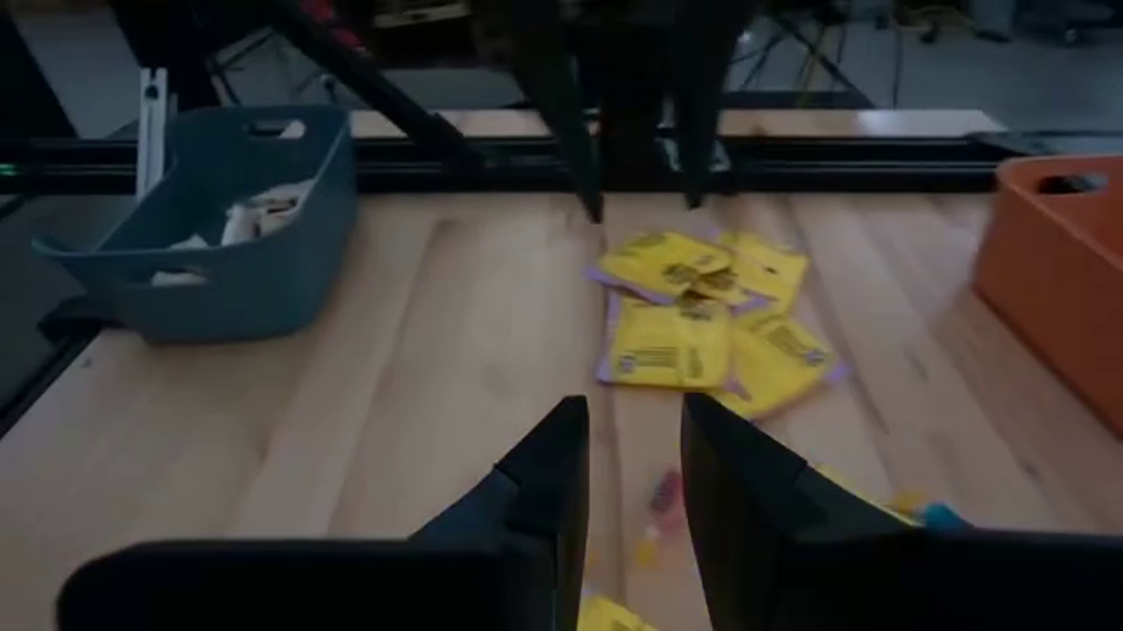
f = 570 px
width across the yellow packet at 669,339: 7.3 cm
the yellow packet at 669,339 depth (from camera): 34.2 cm
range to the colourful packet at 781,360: 33.1 cm
